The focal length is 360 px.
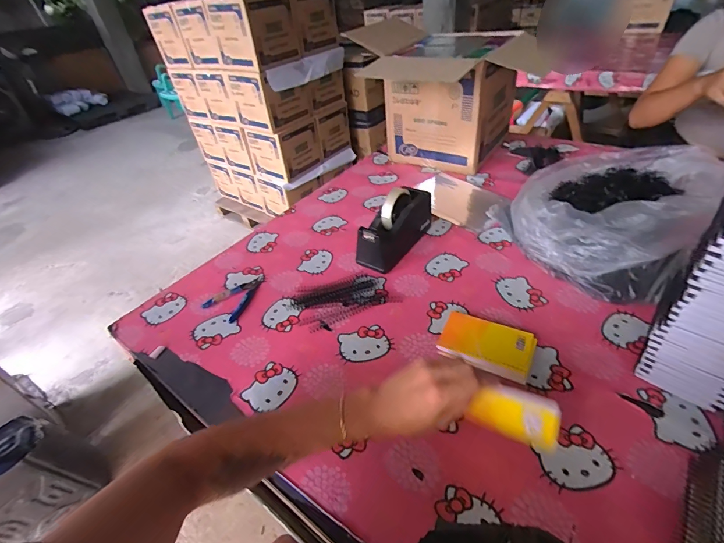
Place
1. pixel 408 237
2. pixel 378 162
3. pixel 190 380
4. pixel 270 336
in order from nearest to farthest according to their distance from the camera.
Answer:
pixel 190 380, pixel 270 336, pixel 408 237, pixel 378 162

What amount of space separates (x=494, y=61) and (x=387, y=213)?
0.513 m

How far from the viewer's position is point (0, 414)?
4.166 feet

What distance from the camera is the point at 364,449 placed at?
18.90 inches

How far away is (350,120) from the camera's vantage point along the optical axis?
2.563m

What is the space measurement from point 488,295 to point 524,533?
14.65 inches

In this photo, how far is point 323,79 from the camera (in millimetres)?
2222

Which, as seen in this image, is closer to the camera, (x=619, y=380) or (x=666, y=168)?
(x=619, y=380)

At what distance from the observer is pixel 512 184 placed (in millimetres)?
984

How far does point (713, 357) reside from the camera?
1.441 ft

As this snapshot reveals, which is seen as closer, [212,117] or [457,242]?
[457,242]

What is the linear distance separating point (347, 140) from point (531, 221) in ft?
7.013

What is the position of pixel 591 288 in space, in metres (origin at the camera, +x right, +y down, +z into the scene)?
(0.401, 0.029, 0.639)

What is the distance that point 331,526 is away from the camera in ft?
1.376

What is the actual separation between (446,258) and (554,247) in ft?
0.658

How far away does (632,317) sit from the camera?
0.603 metres

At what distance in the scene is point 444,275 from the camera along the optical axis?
0.730 metres

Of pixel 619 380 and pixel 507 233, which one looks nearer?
pixel 619 380

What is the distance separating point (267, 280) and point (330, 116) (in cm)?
193.6

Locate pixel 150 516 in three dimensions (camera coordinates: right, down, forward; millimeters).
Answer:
(-179, 207, 309)

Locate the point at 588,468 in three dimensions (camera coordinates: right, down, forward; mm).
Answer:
(272, 236, 441)

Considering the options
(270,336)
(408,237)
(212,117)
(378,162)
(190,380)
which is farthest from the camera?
(212,117)

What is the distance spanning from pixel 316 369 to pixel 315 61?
2107mm
